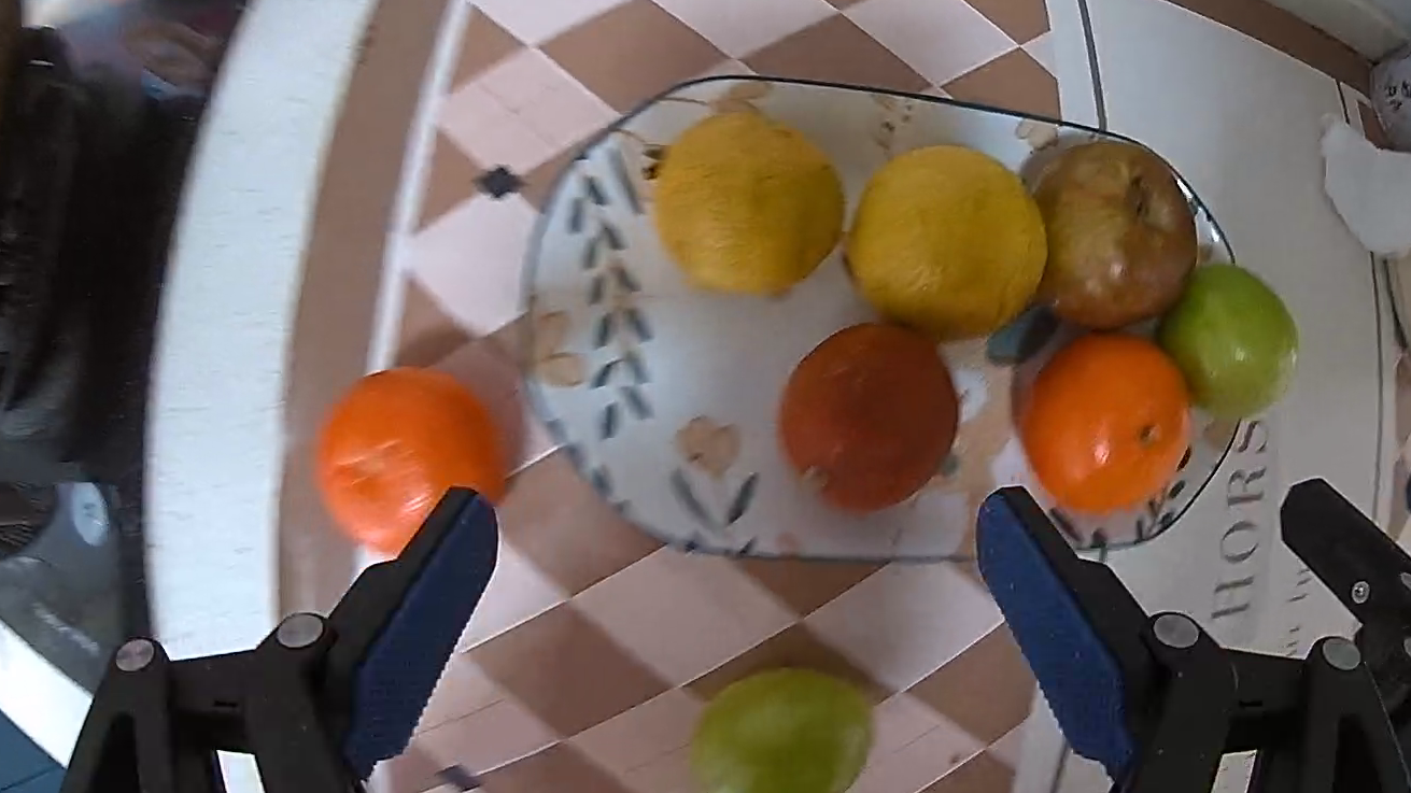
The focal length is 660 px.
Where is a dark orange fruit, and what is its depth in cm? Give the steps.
Pixel: (870, 418)
Edges: (796, 473), (945, 361)
Size in the image = √((945 − 796)² + (473 − 361)²) = 186 px
True size ≈ 5.3 cm
Distance = focal length × true size / size in the image = 660 × 5.3 / 186 = 18.8 cm
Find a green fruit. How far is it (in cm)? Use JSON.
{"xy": [784, 746], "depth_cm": 16.7}
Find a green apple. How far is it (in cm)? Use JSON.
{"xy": [1230, 342], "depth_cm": 17.8}
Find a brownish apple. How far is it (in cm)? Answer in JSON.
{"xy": [1117, 235], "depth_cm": 18.0}
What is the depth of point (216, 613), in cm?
20.1
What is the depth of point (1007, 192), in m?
0.179
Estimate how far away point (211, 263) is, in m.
0.226
